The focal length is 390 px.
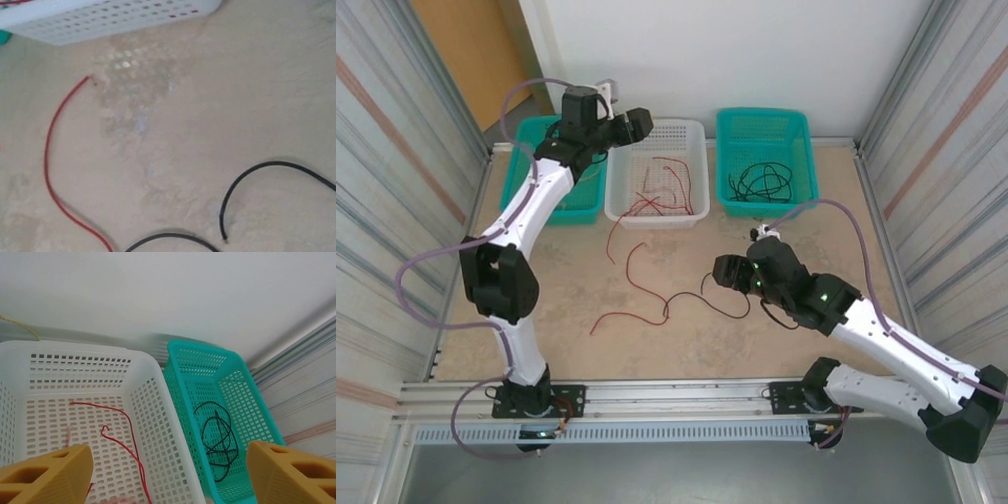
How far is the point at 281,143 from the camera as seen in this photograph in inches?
11.54

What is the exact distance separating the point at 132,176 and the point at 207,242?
89 mm

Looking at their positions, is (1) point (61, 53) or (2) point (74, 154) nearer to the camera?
(2) point (74, 154)

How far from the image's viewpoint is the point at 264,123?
30.4 cm

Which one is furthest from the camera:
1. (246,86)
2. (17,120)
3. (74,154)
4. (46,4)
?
(17,120)

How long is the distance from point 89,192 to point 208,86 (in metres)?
0.143

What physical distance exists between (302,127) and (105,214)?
17.8 cm

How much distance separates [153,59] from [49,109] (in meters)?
0.126

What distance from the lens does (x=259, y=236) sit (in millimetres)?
277

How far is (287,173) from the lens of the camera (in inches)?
11.19

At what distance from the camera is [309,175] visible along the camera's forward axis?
27.7cm

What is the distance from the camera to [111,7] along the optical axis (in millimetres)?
324

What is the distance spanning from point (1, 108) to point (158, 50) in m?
0.204

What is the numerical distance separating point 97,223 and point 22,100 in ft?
0.597

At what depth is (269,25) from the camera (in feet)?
1.086

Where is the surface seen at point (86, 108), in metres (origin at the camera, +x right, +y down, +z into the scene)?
(-0.081, -0.018, 0.390)

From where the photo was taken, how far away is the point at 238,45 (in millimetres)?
338

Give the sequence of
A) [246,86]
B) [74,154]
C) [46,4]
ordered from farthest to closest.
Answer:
[74,154]
[246,86]
[46,4]

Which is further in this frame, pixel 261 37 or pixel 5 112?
pixel 5 112

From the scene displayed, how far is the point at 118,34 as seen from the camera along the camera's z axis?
0.404 meters

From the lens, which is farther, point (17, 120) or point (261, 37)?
point (17, 120)

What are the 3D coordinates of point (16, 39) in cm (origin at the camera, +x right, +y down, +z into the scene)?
(-18.3, -10.4, 47.6)

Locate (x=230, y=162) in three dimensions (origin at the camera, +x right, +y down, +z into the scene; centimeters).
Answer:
(4.8, 2.9, 30.5)
